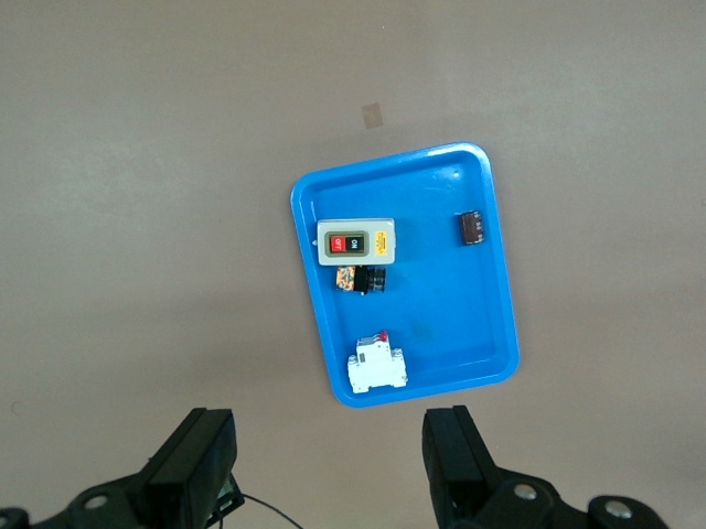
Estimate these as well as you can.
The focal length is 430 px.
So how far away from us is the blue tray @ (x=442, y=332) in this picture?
~61.2 cm
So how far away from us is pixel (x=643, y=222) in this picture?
~58.0 cm
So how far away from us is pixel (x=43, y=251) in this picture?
~60.9 cm
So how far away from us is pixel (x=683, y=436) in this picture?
~62.8 cm
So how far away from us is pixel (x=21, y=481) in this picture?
~66.9 cm
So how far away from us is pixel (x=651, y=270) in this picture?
~59.0 cm
